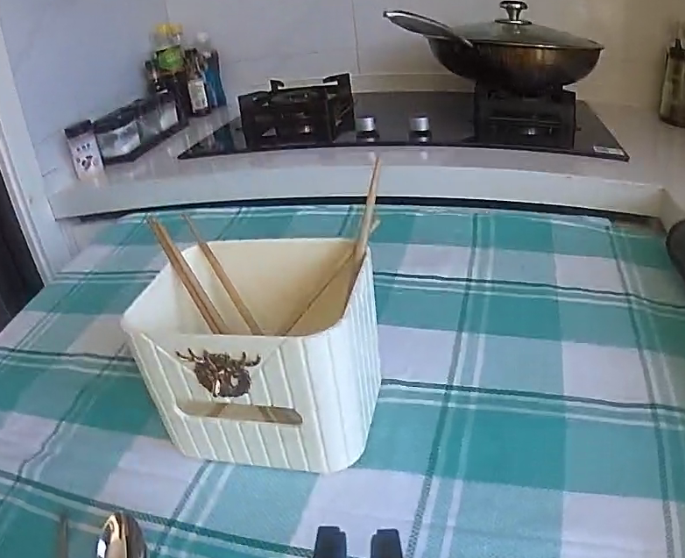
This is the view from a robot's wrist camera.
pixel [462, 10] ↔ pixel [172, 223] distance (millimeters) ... 813
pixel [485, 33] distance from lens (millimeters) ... 822
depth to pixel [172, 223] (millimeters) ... 822
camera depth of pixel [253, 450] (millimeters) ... 377
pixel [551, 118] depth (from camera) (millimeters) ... 869
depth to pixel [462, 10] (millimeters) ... 1121
